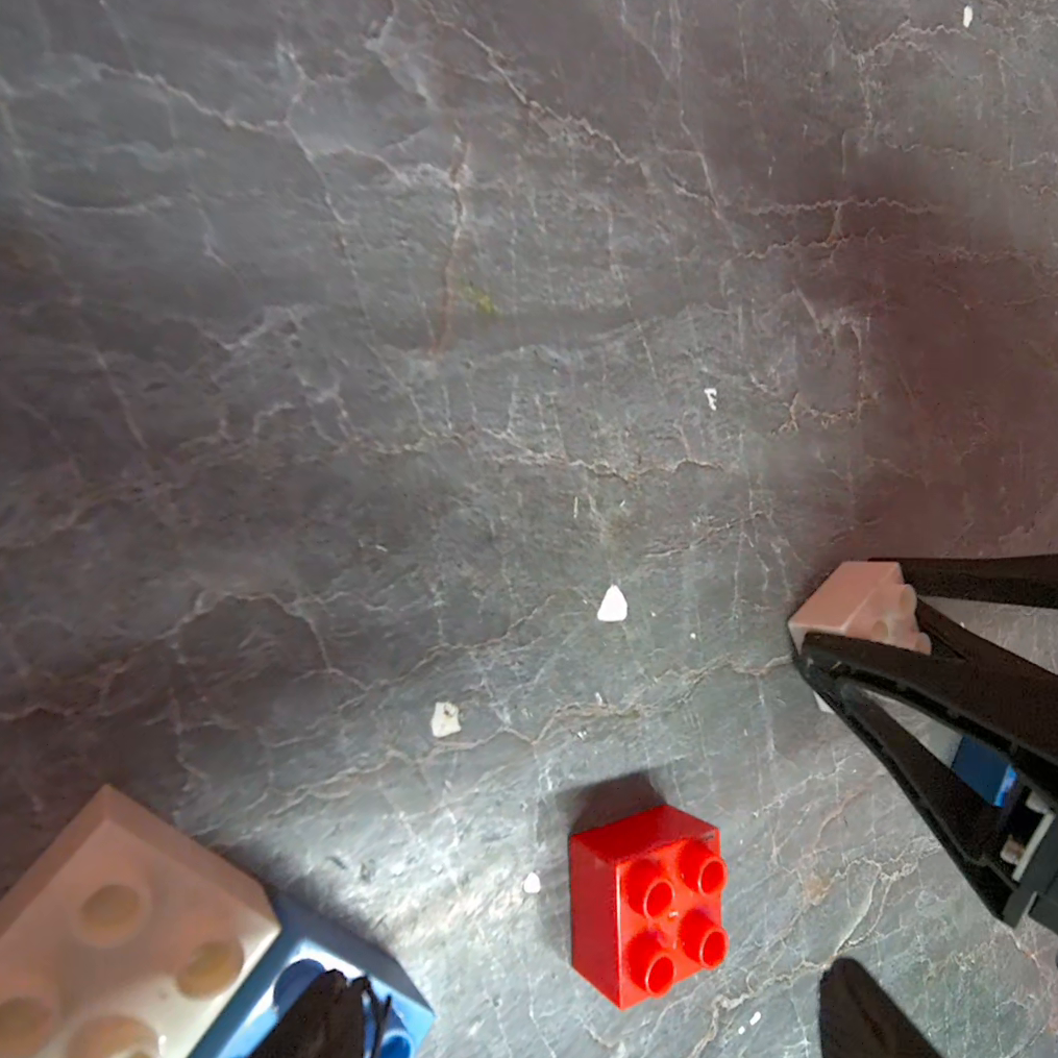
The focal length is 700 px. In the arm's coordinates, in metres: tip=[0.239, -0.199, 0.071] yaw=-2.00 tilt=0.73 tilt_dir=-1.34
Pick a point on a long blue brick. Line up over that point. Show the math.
Long blue brick: at (403, 1027)
Spot straight below the gripper: (416, 850)
Gap right in the picture: about -0.010 m
Gap up in the picture: about -0.022 m
Picture right, in the arm's axes = (cos(yaw), sin(yaw)) = (cos(-2.00), sin(-2.00)) = (-0.416, -0.909)
Picture up, in the arm's axes = (-sin(yaw), cos(yaw)) = (0.909, -0.416)
Move = gap right * picture right + gap up * picture up = -0.010 * (-0.416, -0.909) + (-0.022) * (0.909, -0.416) = (-0.016, 0.018) m
Goal = tip + move = (0.239, -0.199) + (-0.016, 0.018) = (0.223, -0.181) m
Length of the move = sqrt((-0.016)^2 + 0.018^2) = 0.024 m
Lined up before moving (within 0.02 m)? 0.024 >= 0.02, so no
